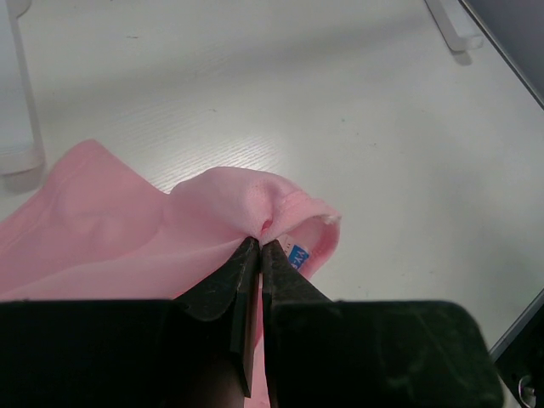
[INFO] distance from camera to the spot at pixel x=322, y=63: 15.0 in
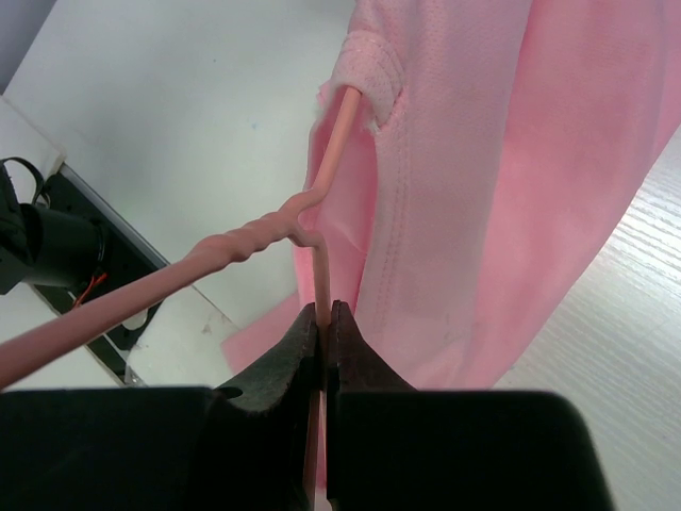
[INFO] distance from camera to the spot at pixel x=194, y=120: 14.2 in
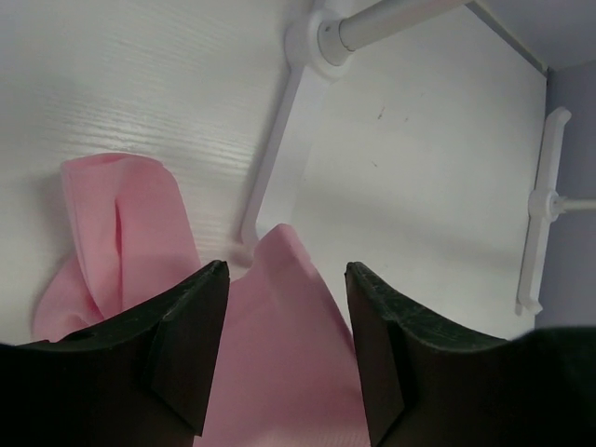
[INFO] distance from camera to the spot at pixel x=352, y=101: 13.9 in
